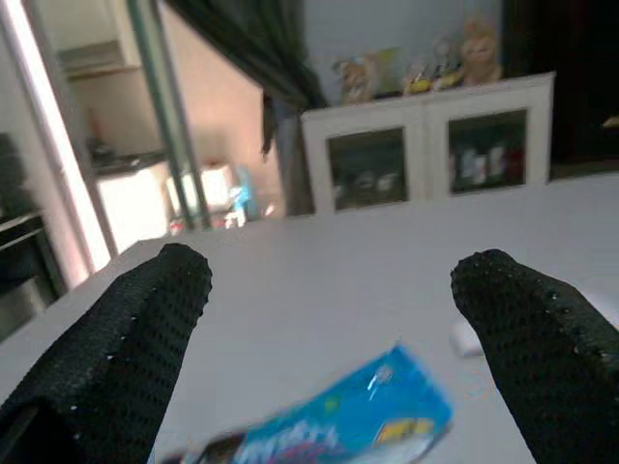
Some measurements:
the wrapper seen at (338, 420) depth: 0.24 m
the spot at pixel (537, 278) depth estimate: 0.08 m
range the spot at pixel (138, 249) to the wrapper seen at (338, 420): 0.58 m
